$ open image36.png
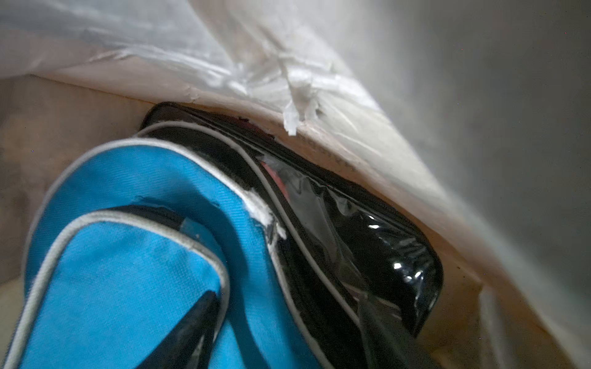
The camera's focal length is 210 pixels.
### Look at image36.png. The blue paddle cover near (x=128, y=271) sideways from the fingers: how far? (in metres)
0.075 to the left

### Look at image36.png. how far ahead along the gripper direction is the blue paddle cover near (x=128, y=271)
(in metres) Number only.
0.007

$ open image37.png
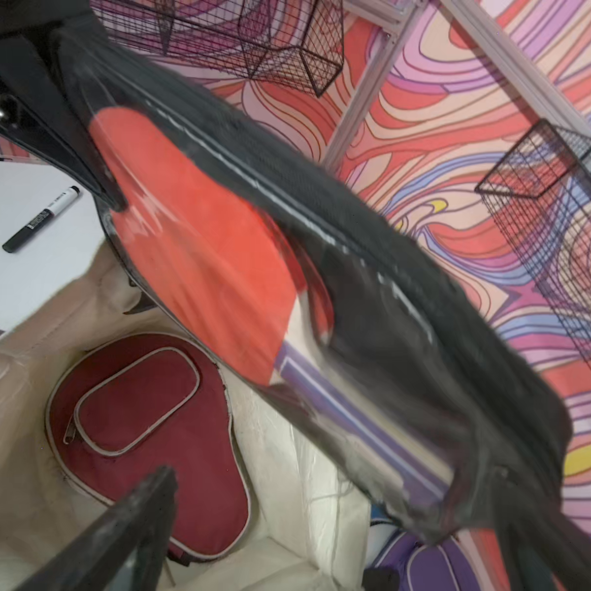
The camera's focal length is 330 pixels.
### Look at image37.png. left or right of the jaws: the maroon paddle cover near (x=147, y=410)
left

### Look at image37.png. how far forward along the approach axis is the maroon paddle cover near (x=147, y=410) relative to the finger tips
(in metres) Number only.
0.251

